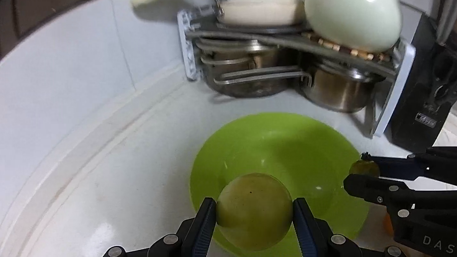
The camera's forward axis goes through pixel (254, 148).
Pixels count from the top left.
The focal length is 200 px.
- Provide the 3D position vector of the green apple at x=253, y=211 in the camera's frame, axes x right, y down, z forward, in meters.
= (0.000, 0.032, 0.102)
